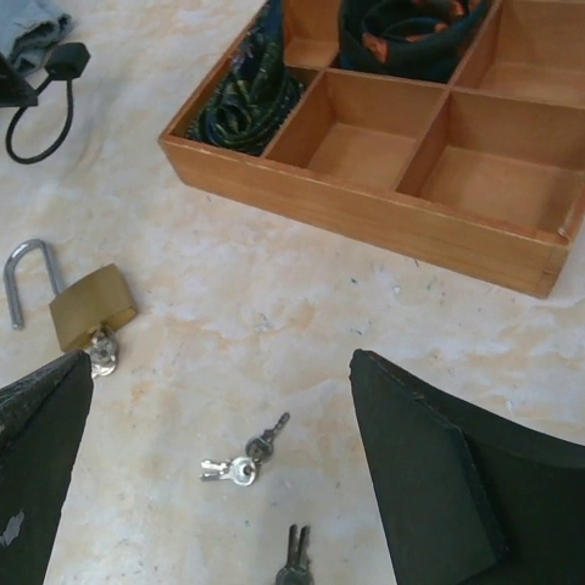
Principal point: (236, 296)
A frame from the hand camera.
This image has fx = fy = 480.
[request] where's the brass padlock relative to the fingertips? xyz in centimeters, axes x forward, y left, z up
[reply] (17.5, 9.7, 1.1)
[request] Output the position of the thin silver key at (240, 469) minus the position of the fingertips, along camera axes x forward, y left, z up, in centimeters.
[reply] (10.7, -0.6, -7.3)
